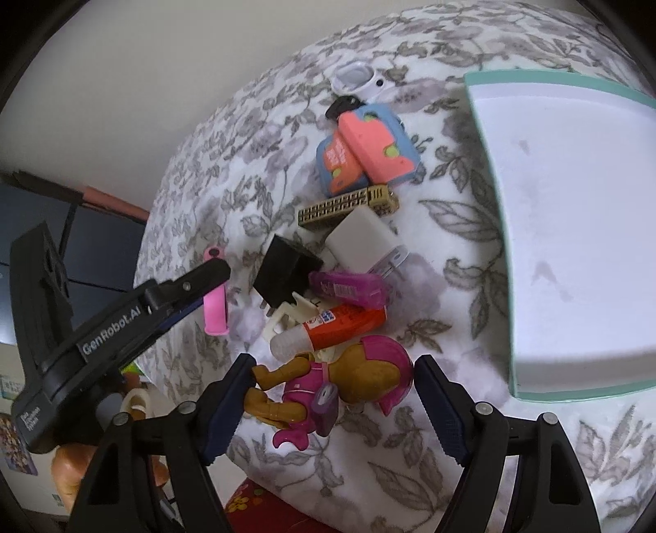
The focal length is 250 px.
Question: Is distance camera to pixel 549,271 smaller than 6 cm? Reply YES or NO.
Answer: NO

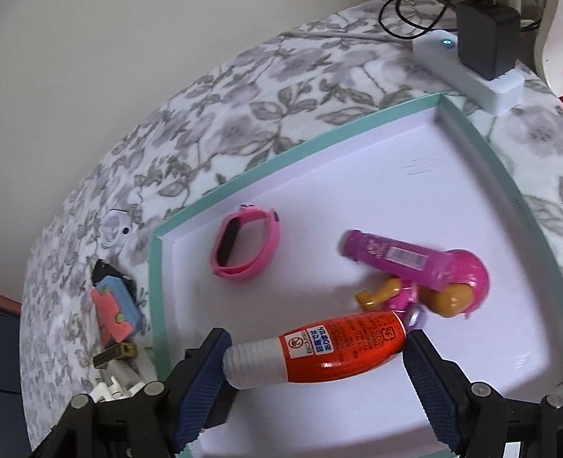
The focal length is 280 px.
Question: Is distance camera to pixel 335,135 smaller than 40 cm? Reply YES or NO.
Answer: YES

